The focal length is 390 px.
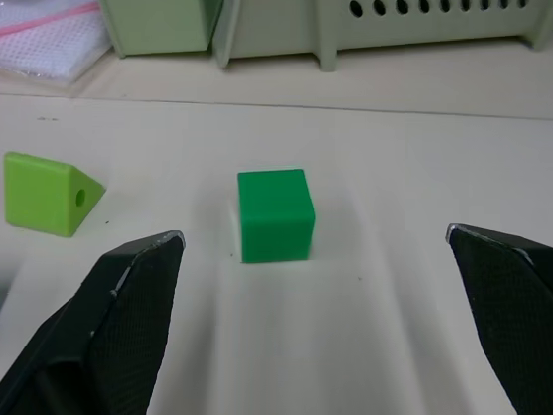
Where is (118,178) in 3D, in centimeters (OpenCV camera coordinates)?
(-8.2, -1.5, 20.0)

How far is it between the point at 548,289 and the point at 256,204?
0.103 metres

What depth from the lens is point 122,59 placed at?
0.971 feet

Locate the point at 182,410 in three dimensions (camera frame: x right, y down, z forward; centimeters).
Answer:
(-3.0, 6.5, 12.2)

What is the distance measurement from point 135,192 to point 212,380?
0.104m

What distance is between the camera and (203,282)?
0.519 feet

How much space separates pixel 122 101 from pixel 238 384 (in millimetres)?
203

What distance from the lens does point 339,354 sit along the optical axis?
139 mm

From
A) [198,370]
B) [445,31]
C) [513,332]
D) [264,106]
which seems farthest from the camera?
[445,31]

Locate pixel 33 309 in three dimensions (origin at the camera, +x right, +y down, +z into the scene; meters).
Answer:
(-0.092, 0.038, 0.144)

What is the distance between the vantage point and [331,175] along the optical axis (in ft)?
0.686

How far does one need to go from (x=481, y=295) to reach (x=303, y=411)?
0.070m

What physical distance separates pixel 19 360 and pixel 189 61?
28.3 cm

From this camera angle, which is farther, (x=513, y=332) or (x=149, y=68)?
(x=149, y=68)

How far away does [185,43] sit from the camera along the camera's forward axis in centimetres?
29.4

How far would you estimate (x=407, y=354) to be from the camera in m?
0.140

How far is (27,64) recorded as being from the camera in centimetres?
27.4

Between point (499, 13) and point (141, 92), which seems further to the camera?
point (499, 13)

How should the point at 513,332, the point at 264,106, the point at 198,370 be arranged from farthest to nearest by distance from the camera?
the point at 264,106, the point at 198,370, the point at 513,332

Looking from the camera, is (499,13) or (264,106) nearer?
(264,106)

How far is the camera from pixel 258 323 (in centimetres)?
14.6

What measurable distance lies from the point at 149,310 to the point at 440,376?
10.8 cm

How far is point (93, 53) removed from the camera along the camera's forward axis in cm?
28.0
